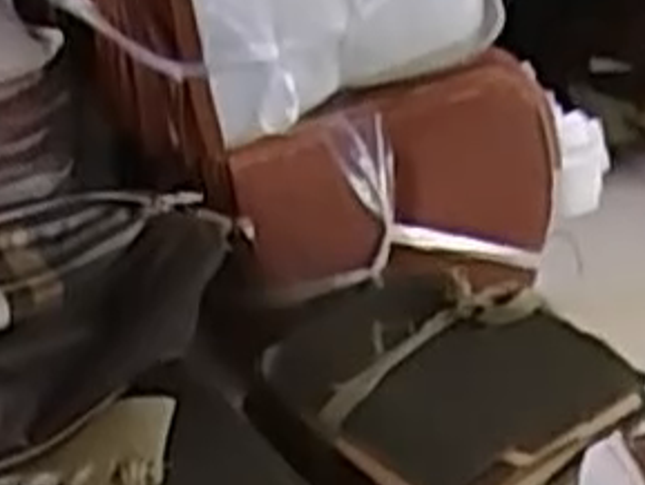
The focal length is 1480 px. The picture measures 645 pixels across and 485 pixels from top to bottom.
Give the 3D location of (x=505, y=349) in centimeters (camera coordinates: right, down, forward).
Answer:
(8.6, 5.0, 70.5)

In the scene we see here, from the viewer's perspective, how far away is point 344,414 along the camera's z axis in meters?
0.678

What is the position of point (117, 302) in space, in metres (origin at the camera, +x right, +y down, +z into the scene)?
(-0.090, 0.026, 0.645)

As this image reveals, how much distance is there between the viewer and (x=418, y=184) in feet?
2.605

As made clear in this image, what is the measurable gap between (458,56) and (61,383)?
28.7 centimetres

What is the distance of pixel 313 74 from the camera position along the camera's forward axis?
0.745 metres

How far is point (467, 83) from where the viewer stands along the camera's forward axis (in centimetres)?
78.5

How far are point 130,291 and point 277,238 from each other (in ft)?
0.408

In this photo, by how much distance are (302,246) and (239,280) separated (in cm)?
3.6

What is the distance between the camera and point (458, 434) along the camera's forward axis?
0.676m

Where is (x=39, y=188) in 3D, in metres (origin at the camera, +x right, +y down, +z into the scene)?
(-0.145, -0.027, 0.750)

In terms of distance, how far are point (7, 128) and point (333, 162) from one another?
165 millimetres

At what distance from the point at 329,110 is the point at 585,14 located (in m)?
0.216

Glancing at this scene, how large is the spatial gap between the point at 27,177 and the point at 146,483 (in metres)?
0.195

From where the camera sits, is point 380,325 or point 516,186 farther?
point 516,186

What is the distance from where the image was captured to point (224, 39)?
70.5 centimetres

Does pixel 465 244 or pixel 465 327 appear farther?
pixel 465 244

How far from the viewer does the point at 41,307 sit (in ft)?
2.085

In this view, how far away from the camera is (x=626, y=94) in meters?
0.925

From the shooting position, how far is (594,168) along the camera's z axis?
32.29 inches
